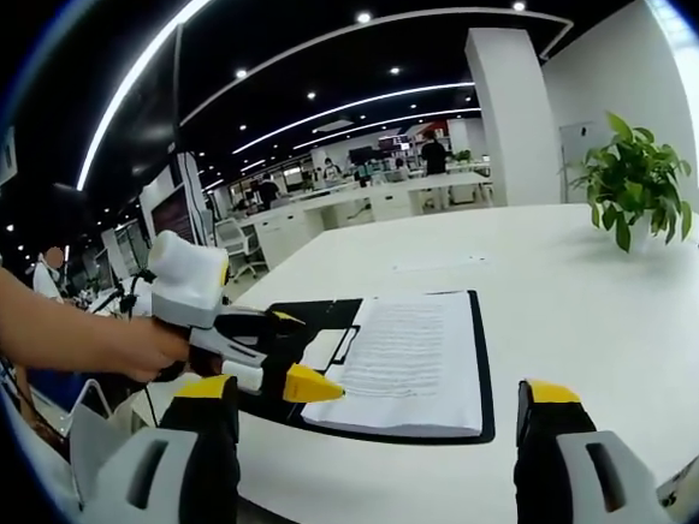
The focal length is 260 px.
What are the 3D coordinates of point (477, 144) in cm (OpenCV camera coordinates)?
(322.7, -311.7, 551.9)

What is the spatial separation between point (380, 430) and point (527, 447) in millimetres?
190

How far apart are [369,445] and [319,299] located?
0.400 m

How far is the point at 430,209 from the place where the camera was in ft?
14.543

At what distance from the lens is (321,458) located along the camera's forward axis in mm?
219

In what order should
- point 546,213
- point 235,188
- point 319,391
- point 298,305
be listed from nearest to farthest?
point 319,391 < point 298,305 < point 546,213 < point 235,188

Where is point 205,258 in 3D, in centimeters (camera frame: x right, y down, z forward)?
(-12.0, -0.4, 18.7)

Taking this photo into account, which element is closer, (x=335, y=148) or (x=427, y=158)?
(x=427, y=158)

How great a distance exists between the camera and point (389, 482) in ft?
0.573

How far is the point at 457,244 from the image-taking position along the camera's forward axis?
27.77 inches

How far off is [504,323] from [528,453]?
31.2 cm

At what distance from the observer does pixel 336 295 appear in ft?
1.969

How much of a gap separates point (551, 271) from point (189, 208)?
0.854 m

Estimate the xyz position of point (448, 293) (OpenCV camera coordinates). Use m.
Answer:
(0.188, 0.060, 0.459)

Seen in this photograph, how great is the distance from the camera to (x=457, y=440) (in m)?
0.197

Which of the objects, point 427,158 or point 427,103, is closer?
point 427,158

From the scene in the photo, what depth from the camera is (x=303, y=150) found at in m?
5.891

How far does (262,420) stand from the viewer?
11.38 inches

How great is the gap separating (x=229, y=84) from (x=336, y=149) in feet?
12.989

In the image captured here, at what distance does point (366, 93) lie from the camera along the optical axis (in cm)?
428.8

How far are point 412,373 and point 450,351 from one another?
65 millimetres

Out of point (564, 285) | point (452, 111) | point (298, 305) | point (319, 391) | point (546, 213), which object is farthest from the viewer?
point (452, 111)
